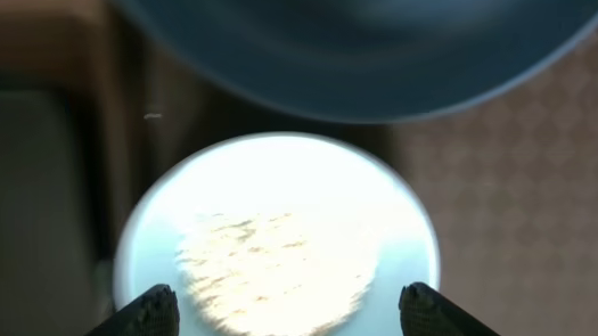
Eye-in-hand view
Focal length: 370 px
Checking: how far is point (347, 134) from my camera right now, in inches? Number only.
6.8

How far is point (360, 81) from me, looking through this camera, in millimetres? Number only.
143

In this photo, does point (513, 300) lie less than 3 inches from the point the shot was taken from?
no

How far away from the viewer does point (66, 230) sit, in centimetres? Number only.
17.2

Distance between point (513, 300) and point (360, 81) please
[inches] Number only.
5.8

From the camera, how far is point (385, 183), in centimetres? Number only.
13.2

